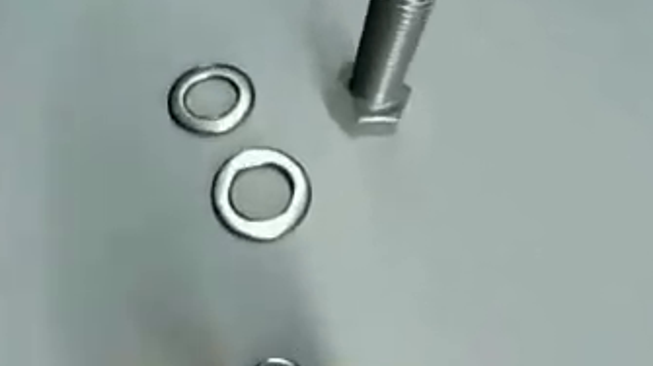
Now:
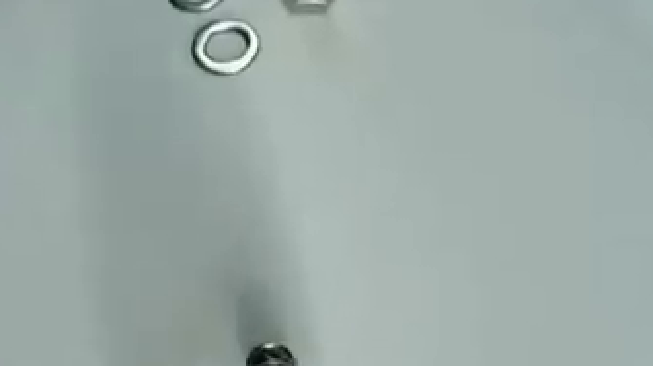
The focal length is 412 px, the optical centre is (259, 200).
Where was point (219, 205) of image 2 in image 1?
out of view
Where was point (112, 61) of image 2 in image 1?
[98, 211]
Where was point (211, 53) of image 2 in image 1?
[240, 201]
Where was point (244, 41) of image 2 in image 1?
[286, 181]
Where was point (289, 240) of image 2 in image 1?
out of view
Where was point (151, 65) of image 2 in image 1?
[154, 220]
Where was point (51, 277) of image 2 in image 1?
out of view
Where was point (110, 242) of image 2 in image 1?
out of view
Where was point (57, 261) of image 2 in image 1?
out of view
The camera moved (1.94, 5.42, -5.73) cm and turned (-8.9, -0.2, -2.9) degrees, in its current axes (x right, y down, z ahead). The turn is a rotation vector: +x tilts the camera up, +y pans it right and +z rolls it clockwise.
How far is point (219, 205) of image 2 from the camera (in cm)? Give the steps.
Same point in image 1: out of view, so can't triangulate
Estimated depth ≈ 18.6 cm
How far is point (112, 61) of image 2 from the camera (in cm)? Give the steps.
Same point in image 1: (98, 211)
Lens distortion: too large to triangulate
Estimated depth ≈ 20.7 cm
